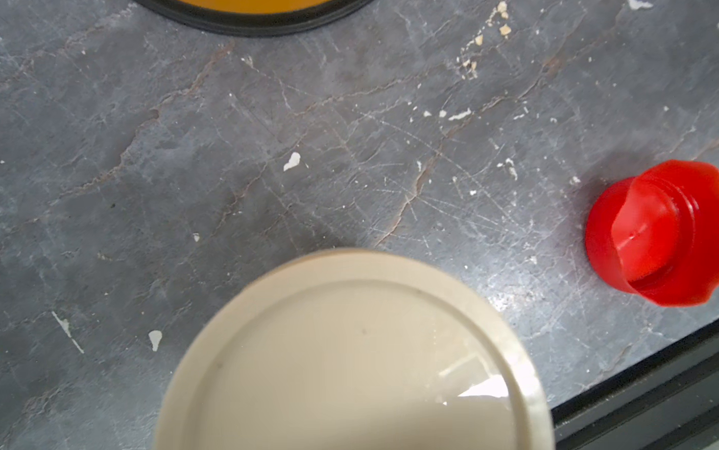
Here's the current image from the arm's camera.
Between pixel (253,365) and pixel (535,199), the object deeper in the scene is pixel (535,199).
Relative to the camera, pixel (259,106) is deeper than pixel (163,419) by 13 cm.
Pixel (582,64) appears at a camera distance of 21 cm.
